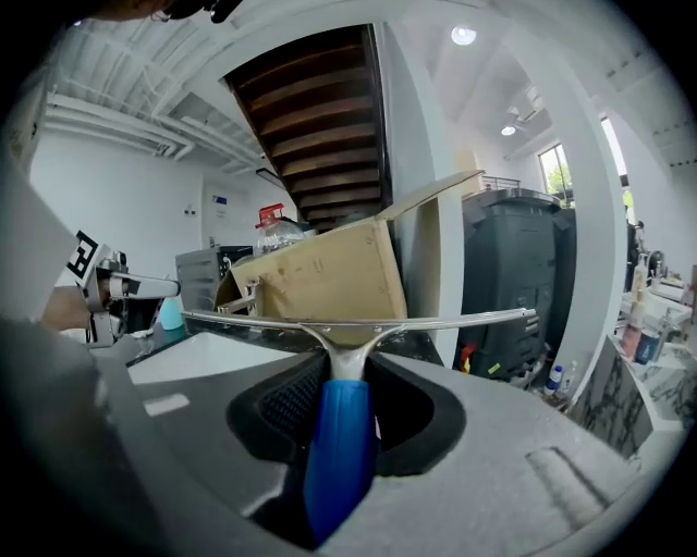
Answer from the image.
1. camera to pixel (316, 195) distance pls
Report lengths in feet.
6.9
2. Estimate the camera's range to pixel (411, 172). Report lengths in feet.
2.9
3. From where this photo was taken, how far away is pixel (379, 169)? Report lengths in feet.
5.3
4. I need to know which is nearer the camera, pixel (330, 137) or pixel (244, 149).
pixel (330, 137)
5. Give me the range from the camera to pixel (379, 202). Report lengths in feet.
7.0
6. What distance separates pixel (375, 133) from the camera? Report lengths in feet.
4.2
